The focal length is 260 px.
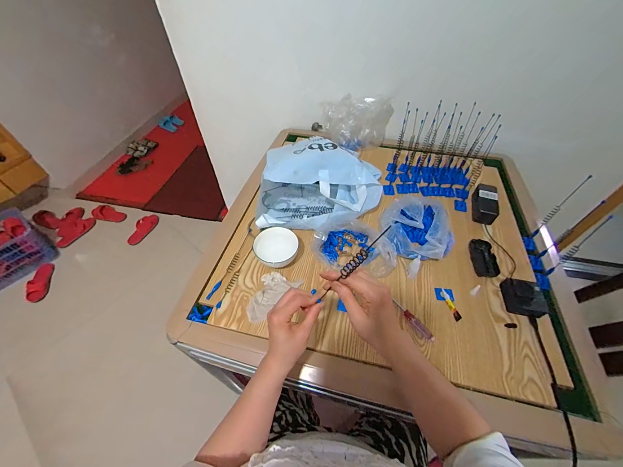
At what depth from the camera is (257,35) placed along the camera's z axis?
1.084 m

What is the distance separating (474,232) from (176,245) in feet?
6.569

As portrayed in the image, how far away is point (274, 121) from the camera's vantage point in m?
1.263

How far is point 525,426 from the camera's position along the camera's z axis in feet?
2.065

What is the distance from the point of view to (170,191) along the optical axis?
2.087 meters

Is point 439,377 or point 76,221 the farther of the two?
point 76,221

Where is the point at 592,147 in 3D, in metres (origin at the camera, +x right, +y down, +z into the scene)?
(0.875, -0.267, 0.816)

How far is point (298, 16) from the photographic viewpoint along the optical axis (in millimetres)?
1049

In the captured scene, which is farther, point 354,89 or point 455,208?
point 354,89

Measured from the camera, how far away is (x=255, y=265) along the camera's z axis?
2.264ft

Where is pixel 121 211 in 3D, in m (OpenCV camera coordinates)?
(-1.397, -0.159, 1.925)

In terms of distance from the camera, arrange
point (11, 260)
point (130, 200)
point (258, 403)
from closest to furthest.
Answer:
point (258, 403), point (11, 260), point (130, 200)

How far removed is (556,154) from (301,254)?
3.163ft

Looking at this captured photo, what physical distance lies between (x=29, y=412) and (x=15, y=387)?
177mm

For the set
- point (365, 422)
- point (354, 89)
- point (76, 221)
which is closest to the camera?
point (365, 422)

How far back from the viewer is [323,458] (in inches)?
13.91

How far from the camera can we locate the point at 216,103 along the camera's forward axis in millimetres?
1208

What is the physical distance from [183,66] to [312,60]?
1.799ft

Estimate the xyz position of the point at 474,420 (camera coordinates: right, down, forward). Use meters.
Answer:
(0.218, 0.251, 0.351)

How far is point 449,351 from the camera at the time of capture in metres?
0.553

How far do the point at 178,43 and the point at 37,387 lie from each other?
1.696 metres

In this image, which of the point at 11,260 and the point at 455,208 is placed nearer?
the point at 455,208

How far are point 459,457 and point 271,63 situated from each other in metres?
1.358
